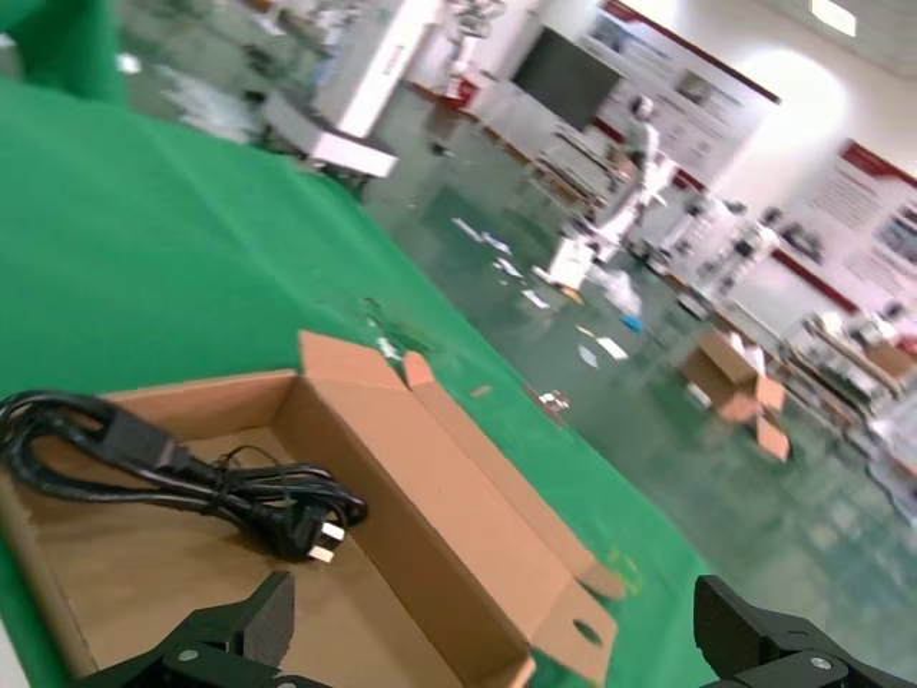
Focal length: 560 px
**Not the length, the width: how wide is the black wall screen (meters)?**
0.647m

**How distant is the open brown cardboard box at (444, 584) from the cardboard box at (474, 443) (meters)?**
0.213m

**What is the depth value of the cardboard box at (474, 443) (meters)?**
0.551m

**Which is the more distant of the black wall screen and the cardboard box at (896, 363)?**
The black wall screen

